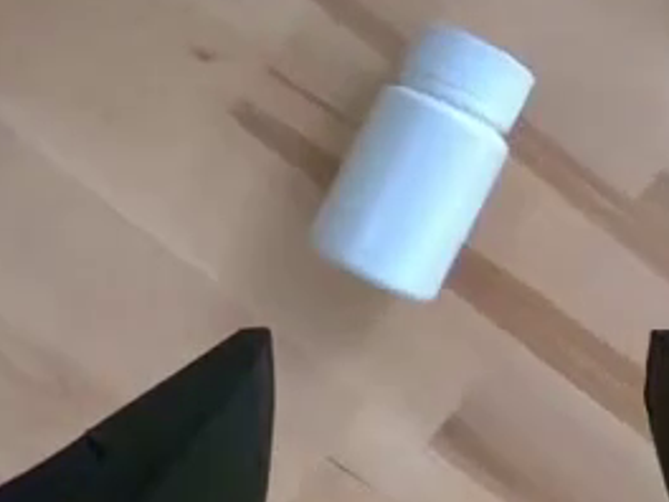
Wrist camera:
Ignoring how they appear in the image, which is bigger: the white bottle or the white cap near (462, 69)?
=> the white bottle
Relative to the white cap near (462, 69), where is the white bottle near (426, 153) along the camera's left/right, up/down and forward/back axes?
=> 9 mm to the left, 22 mm down, 0 mm back
